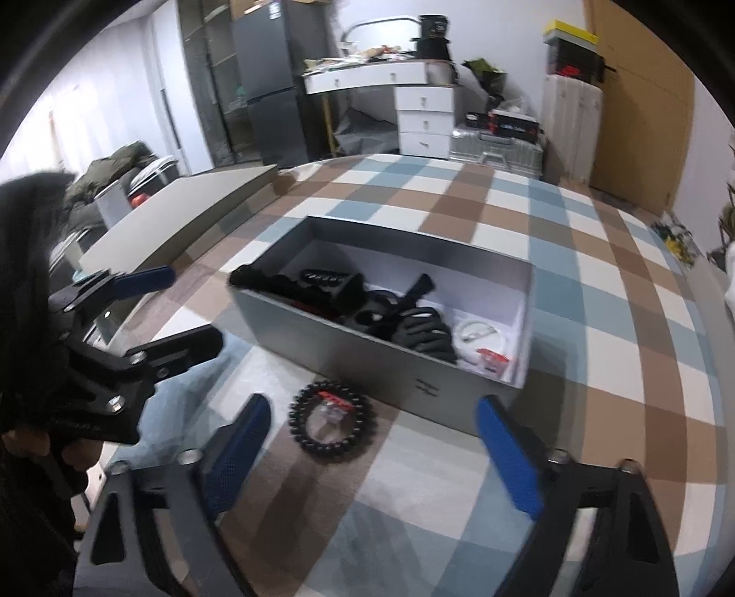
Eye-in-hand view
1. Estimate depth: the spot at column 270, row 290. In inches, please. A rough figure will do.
7 in
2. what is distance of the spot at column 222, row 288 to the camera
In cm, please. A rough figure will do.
27 cm
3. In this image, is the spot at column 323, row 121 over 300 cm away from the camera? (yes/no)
No
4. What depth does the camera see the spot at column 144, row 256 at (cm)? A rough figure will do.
27 cm
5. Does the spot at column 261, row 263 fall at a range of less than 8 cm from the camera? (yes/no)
No
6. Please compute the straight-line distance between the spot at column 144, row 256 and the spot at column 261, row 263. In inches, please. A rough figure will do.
9 in
